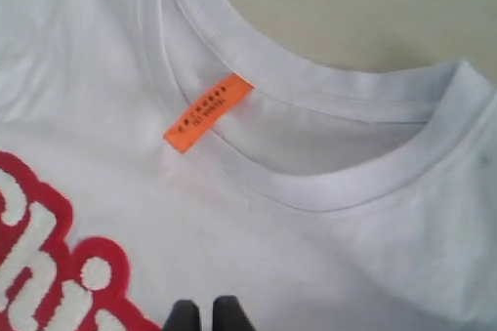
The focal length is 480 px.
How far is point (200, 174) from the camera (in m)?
0.251
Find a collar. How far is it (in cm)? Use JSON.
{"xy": [322, 186], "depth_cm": 21.3}
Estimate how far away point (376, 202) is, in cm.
21.4
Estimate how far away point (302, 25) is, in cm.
24.5
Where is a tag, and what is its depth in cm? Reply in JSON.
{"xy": [207, 111], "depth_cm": 23.8}
